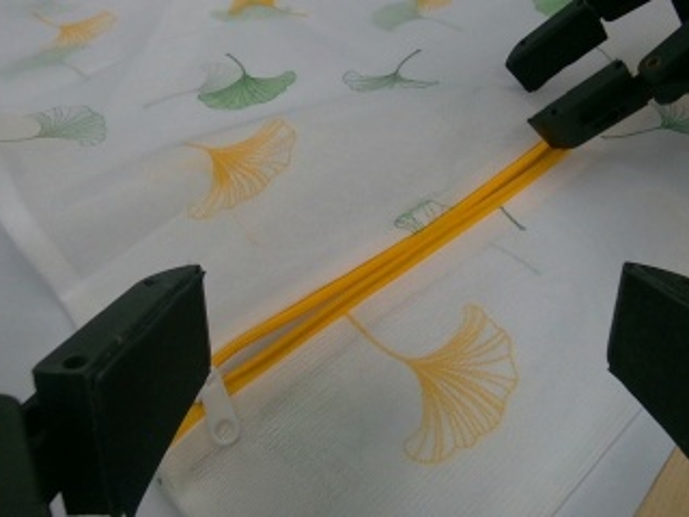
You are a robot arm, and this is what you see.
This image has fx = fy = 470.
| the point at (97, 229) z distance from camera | 8 in |
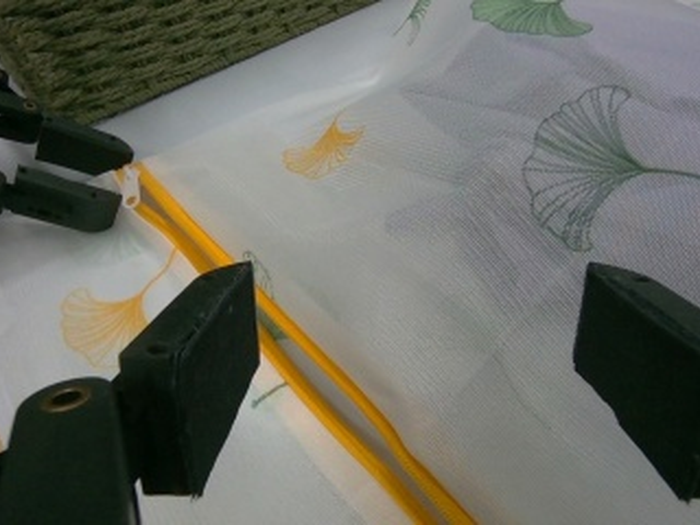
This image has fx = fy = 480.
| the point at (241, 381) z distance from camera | 4 in |
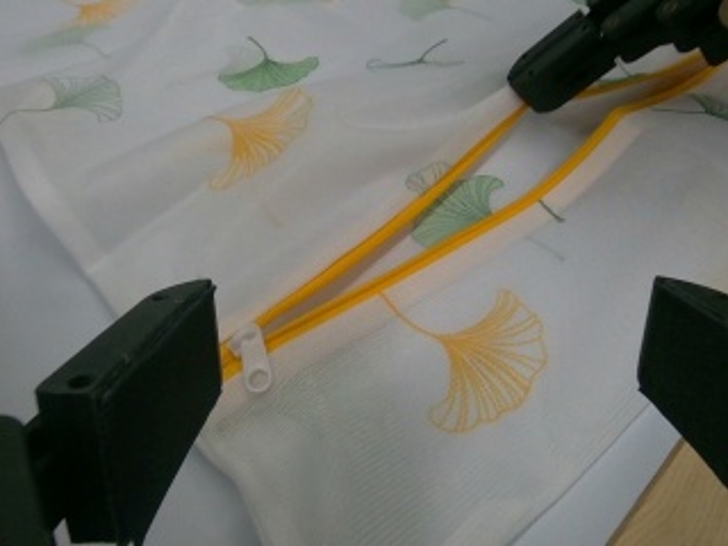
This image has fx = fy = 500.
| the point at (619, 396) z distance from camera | 6 in |
